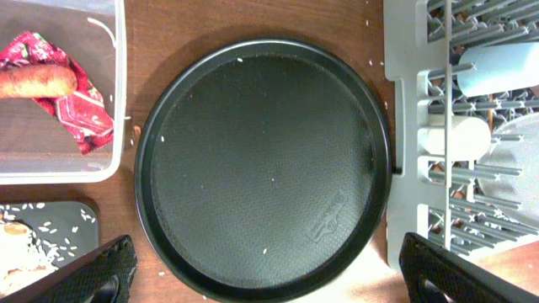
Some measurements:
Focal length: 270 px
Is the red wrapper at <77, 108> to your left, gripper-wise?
yep
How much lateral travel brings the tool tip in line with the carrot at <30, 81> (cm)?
23.2 centimetres left
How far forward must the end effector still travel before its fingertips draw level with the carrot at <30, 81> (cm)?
19.5 centimetres
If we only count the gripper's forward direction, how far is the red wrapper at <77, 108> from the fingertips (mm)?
212 millimetres
